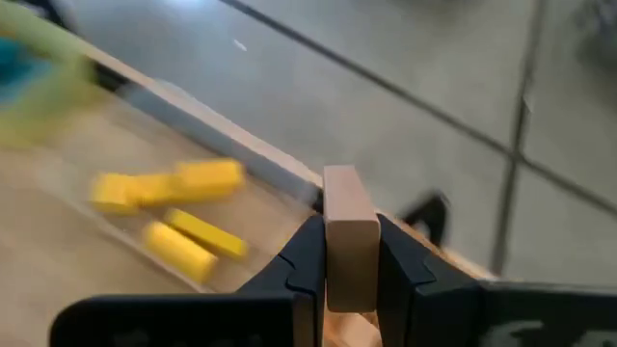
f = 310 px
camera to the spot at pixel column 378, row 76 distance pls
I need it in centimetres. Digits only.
138.9

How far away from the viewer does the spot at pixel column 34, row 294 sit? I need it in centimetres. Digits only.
27.1

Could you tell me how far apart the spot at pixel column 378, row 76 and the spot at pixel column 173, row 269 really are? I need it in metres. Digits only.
1.286

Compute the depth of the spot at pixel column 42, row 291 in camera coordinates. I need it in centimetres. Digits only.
27.4

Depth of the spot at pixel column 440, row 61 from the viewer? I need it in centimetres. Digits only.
155.0

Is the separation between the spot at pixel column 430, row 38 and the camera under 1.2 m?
nope

